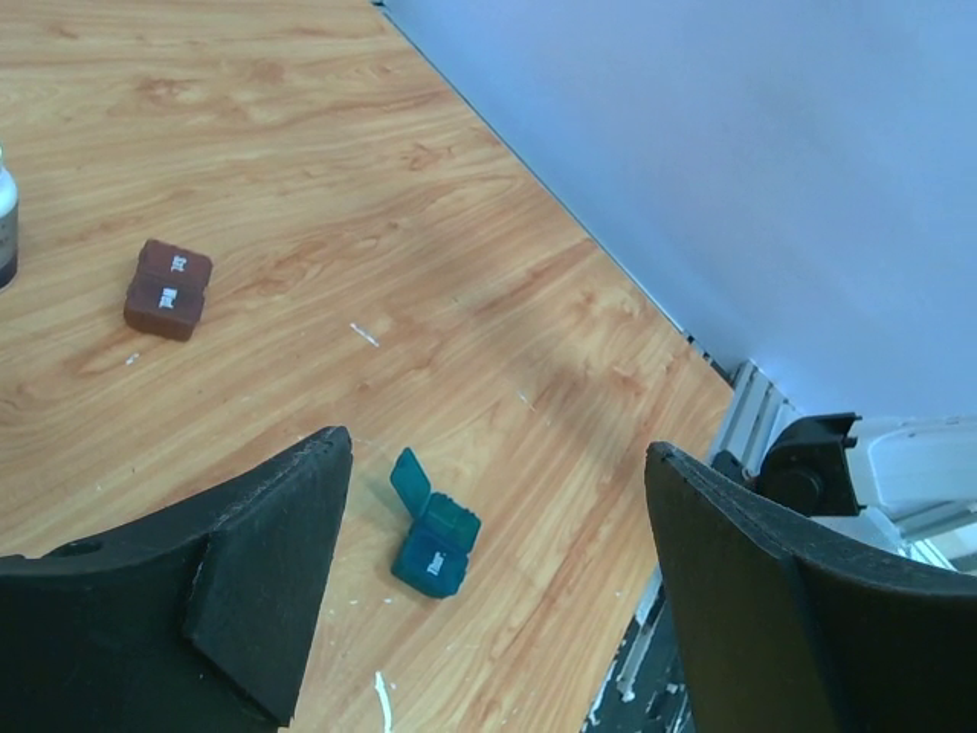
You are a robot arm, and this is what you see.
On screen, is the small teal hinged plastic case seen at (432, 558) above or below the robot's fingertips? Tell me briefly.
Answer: The small teal hinged plastic case seen at (432, 558) appears below the robot's fingertips in the camera image.
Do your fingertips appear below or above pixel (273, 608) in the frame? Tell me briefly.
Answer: In the frame, the fingertips are above pixel (273, 608).
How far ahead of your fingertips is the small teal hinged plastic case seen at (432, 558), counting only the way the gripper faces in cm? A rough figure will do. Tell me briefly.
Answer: It's 6 centimeters.
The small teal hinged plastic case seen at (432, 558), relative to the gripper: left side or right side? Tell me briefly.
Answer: My answer: left.
